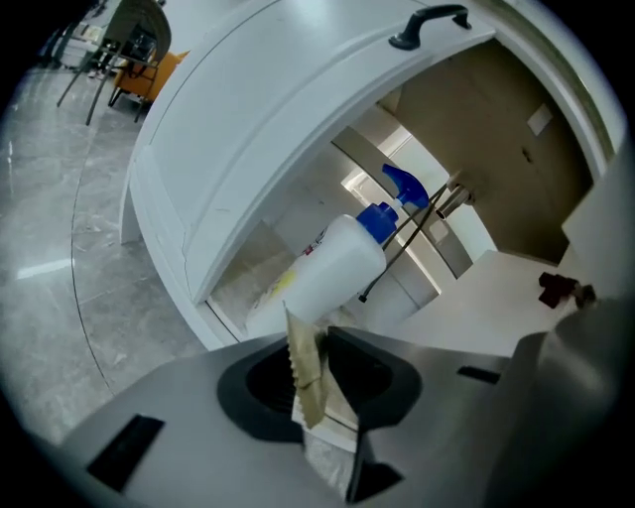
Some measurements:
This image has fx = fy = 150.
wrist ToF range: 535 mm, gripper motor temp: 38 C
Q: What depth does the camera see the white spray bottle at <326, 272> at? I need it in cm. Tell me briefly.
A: The white spray bottle at <326, 272> lies at roughly 9.4 centimeters from the camera.
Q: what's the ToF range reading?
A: 535 mm
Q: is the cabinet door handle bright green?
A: no, it's black
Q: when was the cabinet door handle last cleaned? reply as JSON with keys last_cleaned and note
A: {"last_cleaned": null, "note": "can't tell from a photo"}
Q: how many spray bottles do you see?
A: just one
